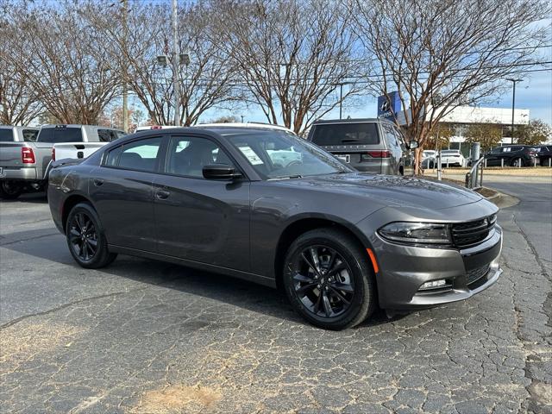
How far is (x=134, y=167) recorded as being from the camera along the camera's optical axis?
5.21 m

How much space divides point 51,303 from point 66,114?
20433 millimetres

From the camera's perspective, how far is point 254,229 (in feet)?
13.4

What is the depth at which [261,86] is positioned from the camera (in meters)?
19.7

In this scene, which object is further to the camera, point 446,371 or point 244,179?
point 244,179

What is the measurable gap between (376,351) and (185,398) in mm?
1353

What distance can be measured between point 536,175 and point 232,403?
877 inches

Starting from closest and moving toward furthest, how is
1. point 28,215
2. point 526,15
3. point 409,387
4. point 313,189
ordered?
point 409,387 < point 313,189 < point 28,215 < point 526,15

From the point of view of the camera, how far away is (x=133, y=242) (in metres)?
5.12

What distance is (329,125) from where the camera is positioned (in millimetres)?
9859

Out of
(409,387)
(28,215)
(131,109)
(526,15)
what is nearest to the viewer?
(409,387)

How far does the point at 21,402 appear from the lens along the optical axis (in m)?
2.84

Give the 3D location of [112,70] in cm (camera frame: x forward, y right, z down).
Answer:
(2159, -708, -592)

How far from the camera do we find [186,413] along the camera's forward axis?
106 inches

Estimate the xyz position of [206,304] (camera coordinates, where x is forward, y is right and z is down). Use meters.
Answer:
(4.45, -0.62, 0.87)

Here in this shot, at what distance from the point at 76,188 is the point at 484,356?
4.51 metres

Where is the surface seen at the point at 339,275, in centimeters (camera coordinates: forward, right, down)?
(375, 48, 52)

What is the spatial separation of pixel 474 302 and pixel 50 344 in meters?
3.52

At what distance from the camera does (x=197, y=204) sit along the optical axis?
176 inches

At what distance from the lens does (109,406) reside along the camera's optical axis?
9.14ft

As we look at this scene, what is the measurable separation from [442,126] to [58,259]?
131 ft

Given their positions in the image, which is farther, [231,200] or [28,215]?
[28,215]
